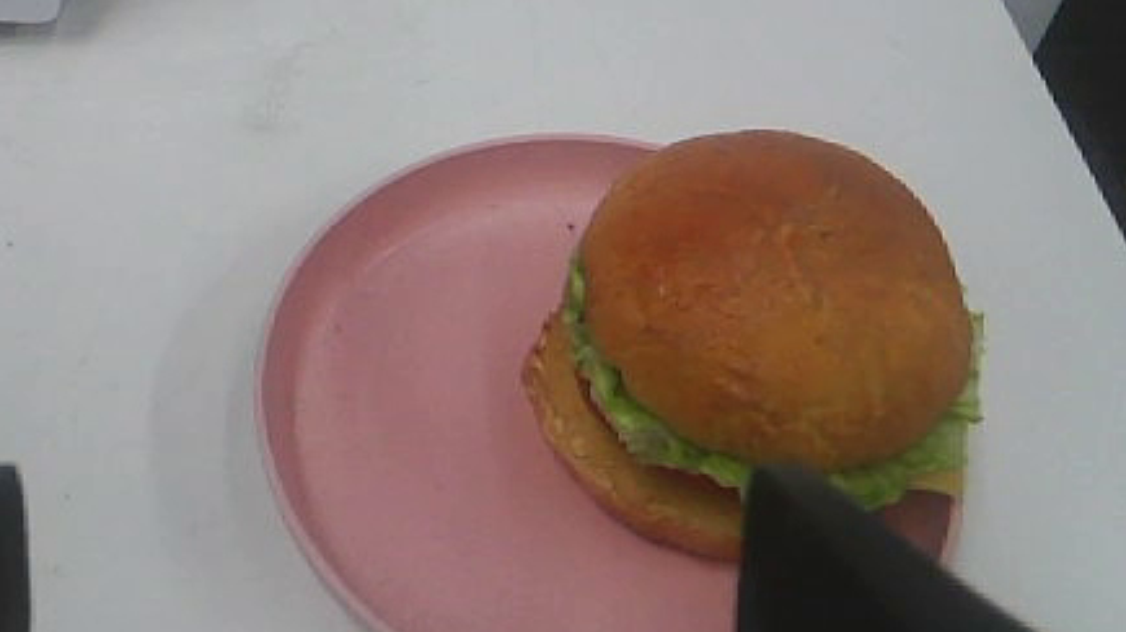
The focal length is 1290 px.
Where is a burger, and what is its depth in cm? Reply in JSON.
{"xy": [764, 312], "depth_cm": 31.4}
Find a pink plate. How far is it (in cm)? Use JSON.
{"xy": [425, 498], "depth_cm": 38.6}
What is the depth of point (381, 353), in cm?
42.1
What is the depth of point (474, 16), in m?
0.552
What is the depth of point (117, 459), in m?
0.403
